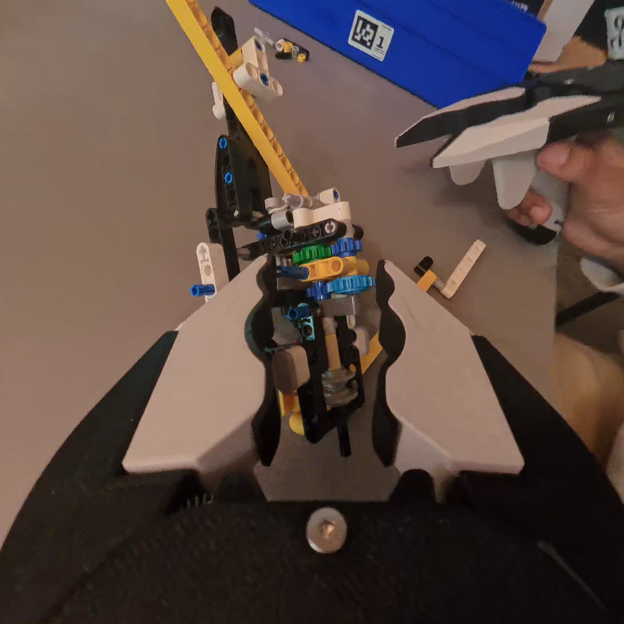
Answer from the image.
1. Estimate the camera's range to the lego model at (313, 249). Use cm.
Looks like 15 centimetres.
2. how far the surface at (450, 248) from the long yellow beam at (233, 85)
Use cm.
19 centimetres or so.
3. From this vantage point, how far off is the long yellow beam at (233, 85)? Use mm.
146 millimetres or so.
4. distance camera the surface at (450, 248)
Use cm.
Depth: 26 centimetres.
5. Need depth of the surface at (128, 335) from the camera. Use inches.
About 7 inches from the camera.
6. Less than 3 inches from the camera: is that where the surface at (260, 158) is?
no
